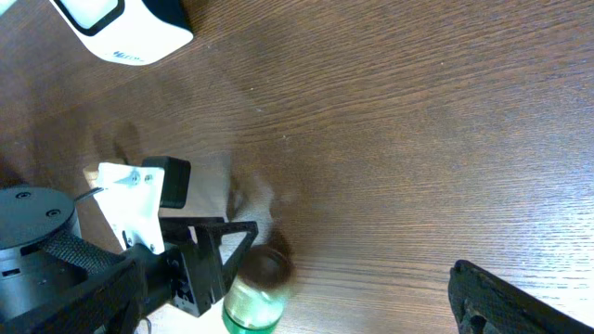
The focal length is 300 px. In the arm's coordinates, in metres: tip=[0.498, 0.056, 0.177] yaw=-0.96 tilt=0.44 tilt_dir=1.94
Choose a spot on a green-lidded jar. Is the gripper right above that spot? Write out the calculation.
Green-lidded jar: at (256, 298)
Spot straight below the gripper: (386, 144)
Error right in the image ≈ -0.105 m
Error up in the image ≈ -0.160 m
Image right, in the arm's axes = (cos(yaw), sin(yaw)) = (cos(-0.96), sin(-0.96)) = (0.574, -0.819)
Image up, in the arm's axes = (-sin(yaw), cos(yaw)) = (0.819, 0.574)
Move = error right · image right + error up · image up = -0.105 · (0.574, -0.819) + (-0.160) · (0.819, 0.574) = (-0.191, -0.006) m
Goal = tip + move = (0.498, 0.056) + (-0.191, -0.006) = (0.307, 0.050) m
Distance to move = √((-0.191)² + (-0.006)²) = 0.191 m
Lined up (within 0.02 m)? 0.191 ≥ 0.02, so no
